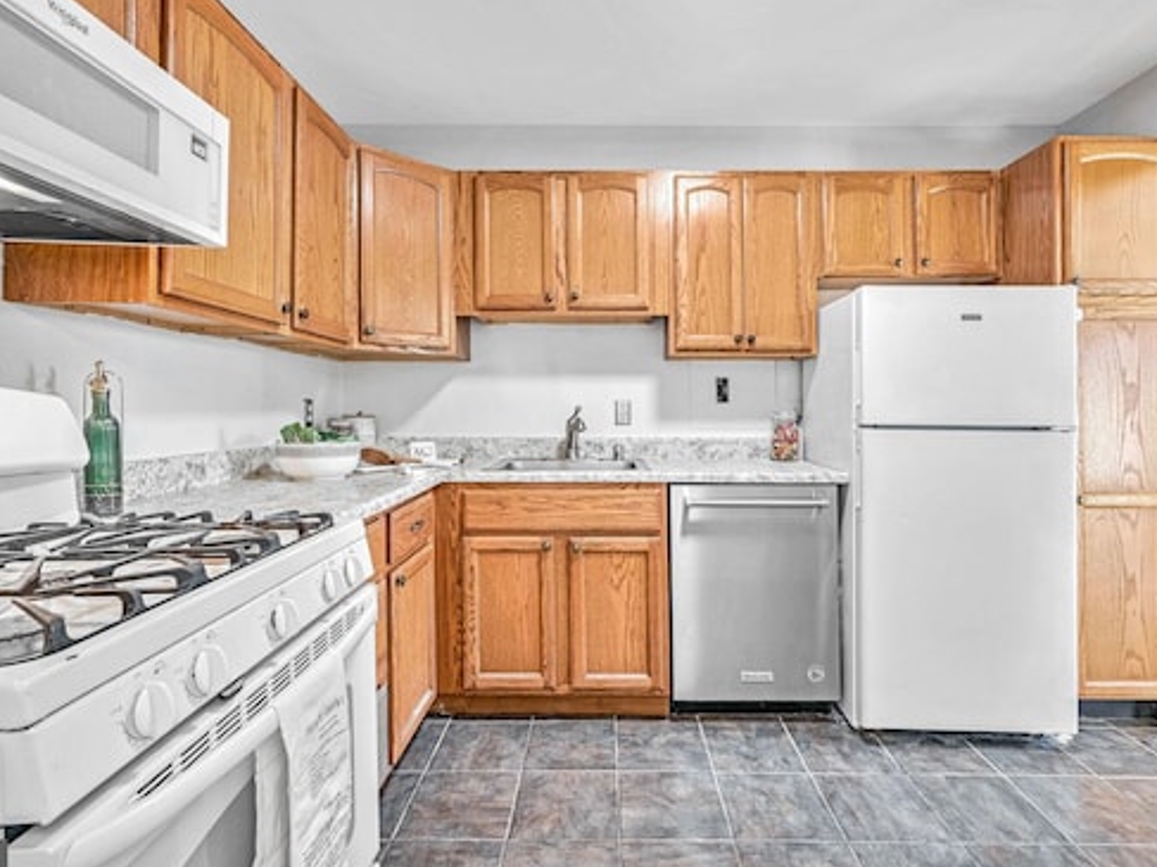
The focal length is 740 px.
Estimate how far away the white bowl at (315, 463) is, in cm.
236.8
